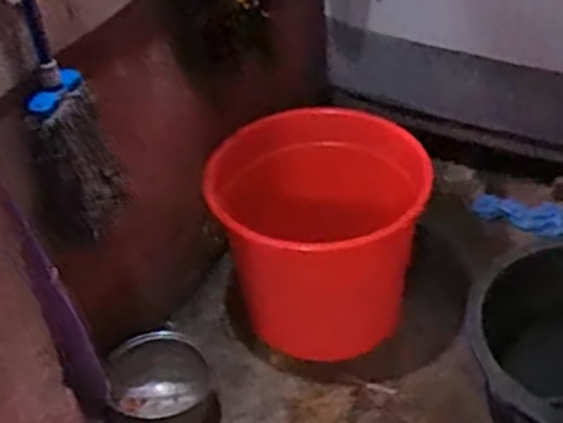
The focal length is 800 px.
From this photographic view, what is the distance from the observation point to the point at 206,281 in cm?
196.0

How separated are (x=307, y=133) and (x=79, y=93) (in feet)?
2.202

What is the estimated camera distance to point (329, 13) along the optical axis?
2168 mm

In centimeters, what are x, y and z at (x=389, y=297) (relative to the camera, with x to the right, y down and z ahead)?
(26.9, 21.4, 198.5)

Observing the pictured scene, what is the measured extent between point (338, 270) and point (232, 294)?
0.875 ft

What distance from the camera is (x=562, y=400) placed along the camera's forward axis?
6.050 feet

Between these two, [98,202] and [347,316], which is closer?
[98,202]

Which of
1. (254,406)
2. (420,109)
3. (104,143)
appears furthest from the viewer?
(420,109)

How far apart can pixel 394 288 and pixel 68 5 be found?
1079 millimetres

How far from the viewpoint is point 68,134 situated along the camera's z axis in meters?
1.389

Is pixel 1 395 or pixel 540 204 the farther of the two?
pixel 540 204

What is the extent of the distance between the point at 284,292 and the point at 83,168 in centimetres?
63.6

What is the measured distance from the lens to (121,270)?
1.894 m

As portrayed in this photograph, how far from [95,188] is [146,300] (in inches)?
19.15

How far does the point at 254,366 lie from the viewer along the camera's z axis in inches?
73.35

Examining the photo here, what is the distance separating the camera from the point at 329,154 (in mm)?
1886

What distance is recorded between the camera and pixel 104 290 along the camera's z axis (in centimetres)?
191.8

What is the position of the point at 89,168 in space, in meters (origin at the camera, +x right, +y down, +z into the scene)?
(-0.350, -0.078, 1.478)

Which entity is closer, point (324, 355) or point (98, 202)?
point (98, 202)

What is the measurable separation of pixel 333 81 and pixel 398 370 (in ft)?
3.026

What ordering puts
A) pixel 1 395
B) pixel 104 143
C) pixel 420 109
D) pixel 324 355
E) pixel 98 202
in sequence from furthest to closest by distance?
pixel 420 109 → pixel 324 355 → pixel 98 202 → pixel 104 143 → pixel 1 395

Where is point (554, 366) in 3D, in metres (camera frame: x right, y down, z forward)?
(0.661, 0.375, 1.903)

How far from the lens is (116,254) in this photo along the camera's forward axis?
72.07 inches
